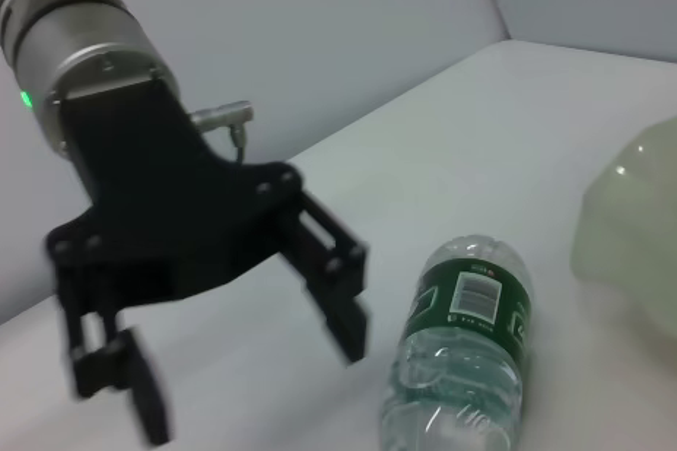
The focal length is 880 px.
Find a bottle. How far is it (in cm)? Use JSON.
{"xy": [455, 368], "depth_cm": 38.0}
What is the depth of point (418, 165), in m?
0.720
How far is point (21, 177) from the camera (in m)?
0.808
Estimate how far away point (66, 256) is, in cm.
28.9
